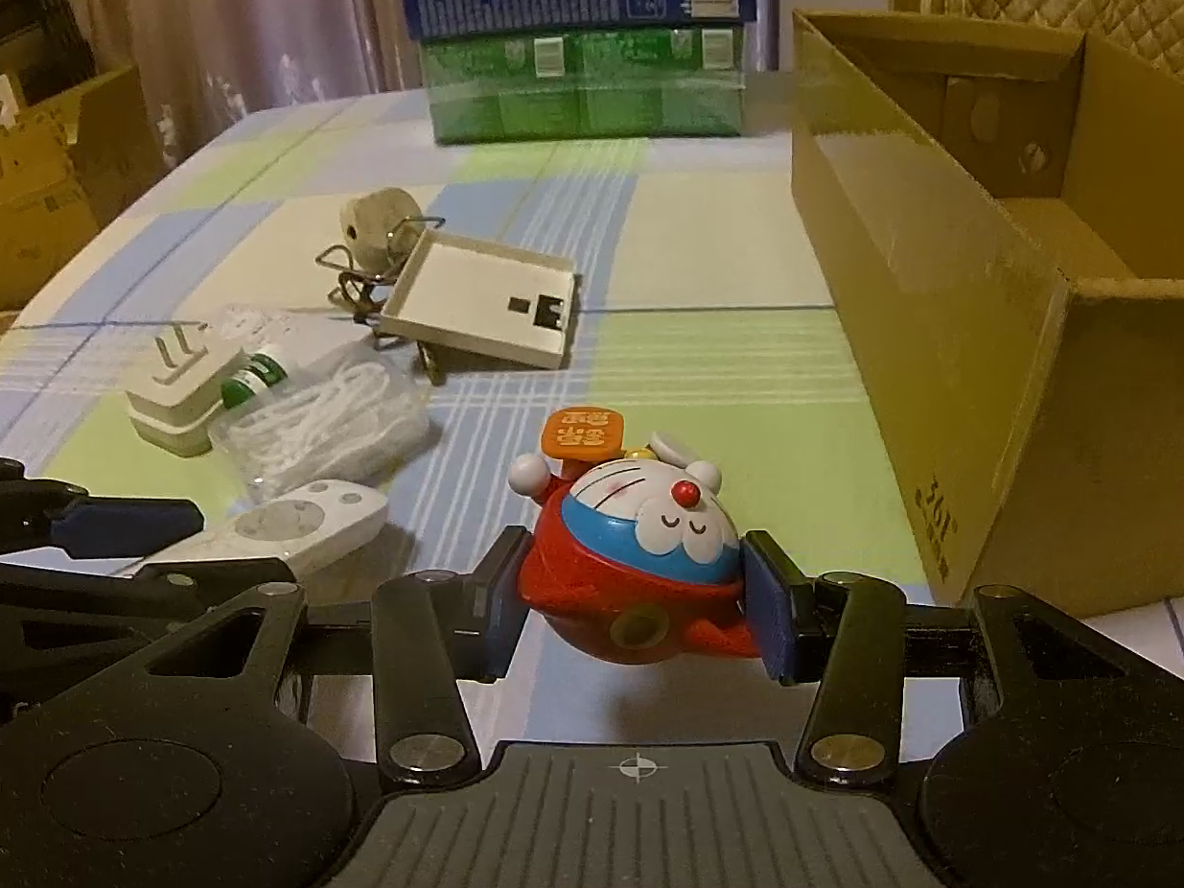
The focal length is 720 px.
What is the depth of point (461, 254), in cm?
38.2
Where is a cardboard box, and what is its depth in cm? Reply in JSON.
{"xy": [1125, 327], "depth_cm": 12.8}
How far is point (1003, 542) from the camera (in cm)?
17.1
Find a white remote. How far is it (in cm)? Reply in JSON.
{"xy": [321, 522], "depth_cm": 21.2}
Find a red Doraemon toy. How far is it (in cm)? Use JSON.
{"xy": [630, 570], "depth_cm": 11.9}
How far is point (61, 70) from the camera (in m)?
1.333
